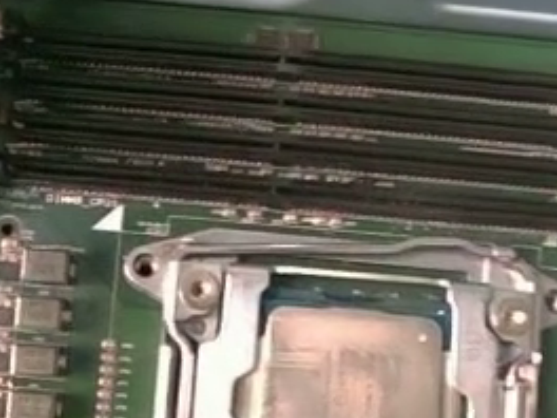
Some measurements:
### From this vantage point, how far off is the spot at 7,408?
about 17.3 cm

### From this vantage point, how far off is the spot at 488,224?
about 19.7 cm

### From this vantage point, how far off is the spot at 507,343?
about 18.9 cm

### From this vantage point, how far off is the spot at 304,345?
about 18.0 cm

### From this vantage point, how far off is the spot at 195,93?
about 19.6 cm

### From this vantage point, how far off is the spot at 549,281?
about 19.5 cm

